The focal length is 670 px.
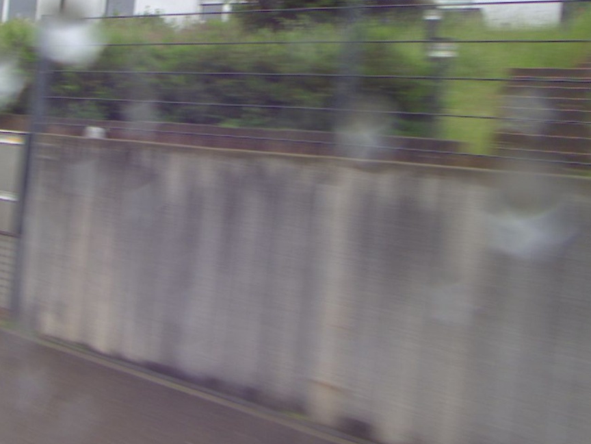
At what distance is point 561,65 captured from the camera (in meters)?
9.63

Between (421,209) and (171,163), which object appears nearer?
(421,209)

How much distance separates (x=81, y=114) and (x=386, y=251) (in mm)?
4051

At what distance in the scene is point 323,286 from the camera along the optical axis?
13.8ft

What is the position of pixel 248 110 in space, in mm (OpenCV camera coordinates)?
(-421, -948, 5961)

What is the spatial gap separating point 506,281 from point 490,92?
425cm

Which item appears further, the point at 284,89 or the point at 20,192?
the point at 284,89

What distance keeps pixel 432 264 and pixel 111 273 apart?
2200 mm

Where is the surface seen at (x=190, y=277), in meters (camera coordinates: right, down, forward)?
(-0.71, 0.36, 4.51)

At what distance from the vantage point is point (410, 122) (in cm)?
568

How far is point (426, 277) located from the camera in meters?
3.95

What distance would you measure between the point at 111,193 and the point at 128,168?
0.77 feet

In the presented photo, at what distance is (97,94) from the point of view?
6757mm

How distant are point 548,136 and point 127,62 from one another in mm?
3963

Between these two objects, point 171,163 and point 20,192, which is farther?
point 20,192

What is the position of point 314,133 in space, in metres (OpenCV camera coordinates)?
(0.14, -0.72, 5.78)

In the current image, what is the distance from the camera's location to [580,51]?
9929mm

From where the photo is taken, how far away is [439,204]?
3.95 metres

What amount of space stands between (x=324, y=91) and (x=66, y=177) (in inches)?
89.9

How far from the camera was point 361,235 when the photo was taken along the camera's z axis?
162 inches

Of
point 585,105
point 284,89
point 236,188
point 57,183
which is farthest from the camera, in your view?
point 585,105

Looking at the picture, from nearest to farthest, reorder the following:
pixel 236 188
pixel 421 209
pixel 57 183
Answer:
pixel 421 209 < pixel 236 188 < pixel 57 183

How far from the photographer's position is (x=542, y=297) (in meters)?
3.76
